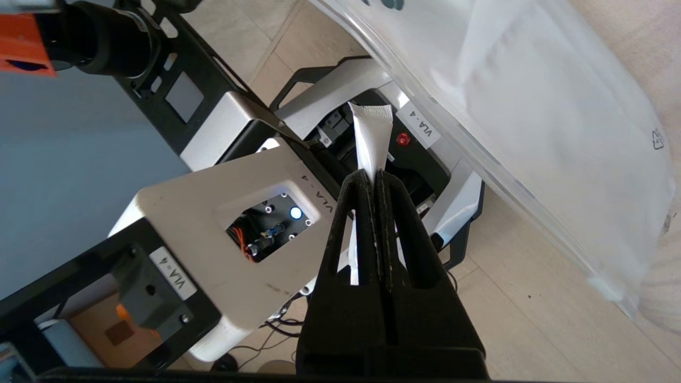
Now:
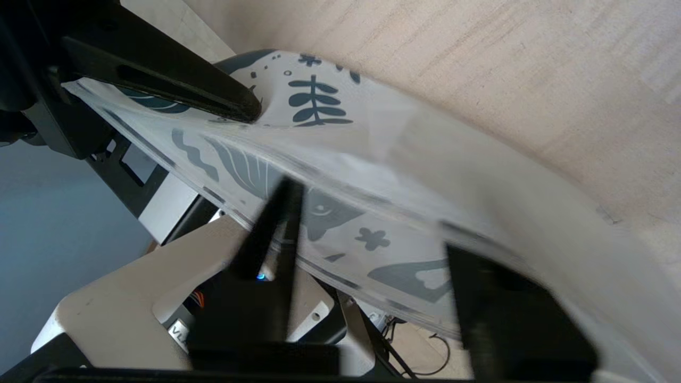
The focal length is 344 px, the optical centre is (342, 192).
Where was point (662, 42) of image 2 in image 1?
out of view
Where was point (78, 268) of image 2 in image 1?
[104, 220]
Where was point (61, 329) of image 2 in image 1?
[142, 213]
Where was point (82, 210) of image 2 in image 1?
[112, 161]
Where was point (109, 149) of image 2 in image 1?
[154, 86]
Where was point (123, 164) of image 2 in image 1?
[166, 102]
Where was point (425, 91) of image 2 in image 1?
out of view
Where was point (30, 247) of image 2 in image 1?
[64, 192]
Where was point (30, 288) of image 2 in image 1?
[61, 233]
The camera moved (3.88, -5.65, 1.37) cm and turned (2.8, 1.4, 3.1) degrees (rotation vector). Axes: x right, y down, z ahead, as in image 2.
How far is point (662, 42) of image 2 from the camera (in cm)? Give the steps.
Match in image 1: out of view, so can't triangulate
Estimated depth ≈ 12.8 cm
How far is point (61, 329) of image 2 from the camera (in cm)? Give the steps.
Match in image 1: (142, 213)
Lens distortion: small
Without the rotation = (142, 213) rotated by (-2.8, -1.4, -3.1) degrees = (131, 242)
Parallax in y = 242 - 329 = -87 px
Pixels from centre = 242 - 192 = 50 px
Depth = (focal length × move down - pixels from centre × move ahead) / parallax = (344 × (-5.65) - 50 × 1.37) / (-87) = (-1943.6 - 68.5) / (-87) = -2012.1 / (-87) = 23.1 cm
